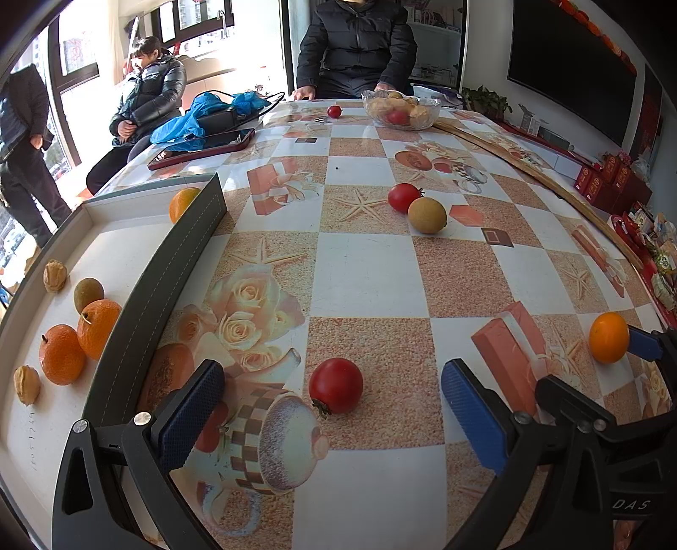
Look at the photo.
Which one is more in the foreground, the brown round fruit or the phone?
the brown round fruit
If I drew a straight line from the brown round fruit at [426, 215] to the small tomato at [334, 111], how long would it be in mm?
about 310 mm
40 mm: is the red tomato at [335, 385] wider than that? True or false?
false
Order the small tomato at [334, 111] and the red tomato at [335, 385] by distance to the camera: which is closest?
the red tomato
